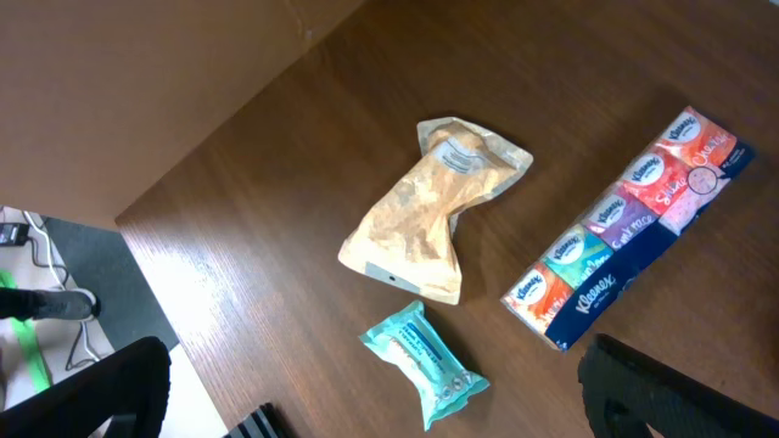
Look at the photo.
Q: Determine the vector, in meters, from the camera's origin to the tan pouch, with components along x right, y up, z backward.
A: (0.006, -0.034, -0.448)
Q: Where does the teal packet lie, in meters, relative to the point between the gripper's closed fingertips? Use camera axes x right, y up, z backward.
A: (0.016, -0.091, -0.312)
